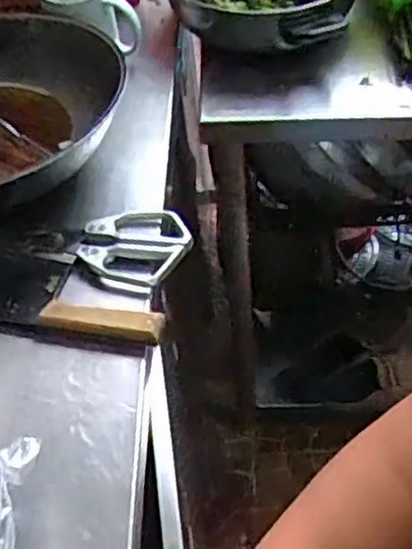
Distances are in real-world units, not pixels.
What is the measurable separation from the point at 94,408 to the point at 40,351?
8.0 cm

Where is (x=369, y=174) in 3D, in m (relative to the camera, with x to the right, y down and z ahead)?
(0.276, -0.166, 1.187)

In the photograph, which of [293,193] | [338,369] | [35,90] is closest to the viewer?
[35,90]

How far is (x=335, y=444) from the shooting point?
4.451 ft

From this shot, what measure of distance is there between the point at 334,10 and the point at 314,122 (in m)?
0.150

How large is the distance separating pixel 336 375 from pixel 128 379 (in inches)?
35.13

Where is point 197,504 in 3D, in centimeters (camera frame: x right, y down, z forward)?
(-1.6, 45.6, 136.8)

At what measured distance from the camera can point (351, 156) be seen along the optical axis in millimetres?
1146

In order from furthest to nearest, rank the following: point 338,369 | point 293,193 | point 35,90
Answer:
point 338,369 > point 293,193 > point 35,90

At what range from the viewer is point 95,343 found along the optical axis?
636 mm

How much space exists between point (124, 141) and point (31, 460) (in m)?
0.395

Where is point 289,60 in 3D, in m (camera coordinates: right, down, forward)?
(0.101, -0.254, 0.862)

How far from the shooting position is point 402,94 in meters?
0.838

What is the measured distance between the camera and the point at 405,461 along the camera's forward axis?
0.369m

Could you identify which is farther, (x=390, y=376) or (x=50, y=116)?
(x=390, y=376)

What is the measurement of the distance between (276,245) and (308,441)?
39.6 centimetres

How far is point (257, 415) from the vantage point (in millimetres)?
1422

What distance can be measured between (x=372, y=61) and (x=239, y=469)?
85.3 centimetres

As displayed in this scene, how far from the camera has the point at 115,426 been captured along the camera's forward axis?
0.588 m

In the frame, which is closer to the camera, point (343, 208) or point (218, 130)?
point (218, 130)

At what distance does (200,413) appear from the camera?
1439 millimetres

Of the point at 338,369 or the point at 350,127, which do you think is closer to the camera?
the point at 350,127

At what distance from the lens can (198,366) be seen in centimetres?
147.4
